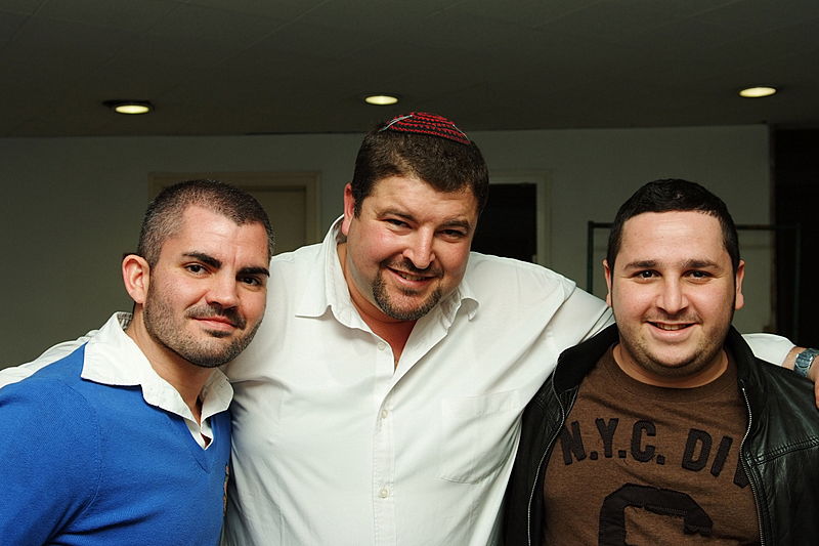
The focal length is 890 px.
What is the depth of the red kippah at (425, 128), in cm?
113.0
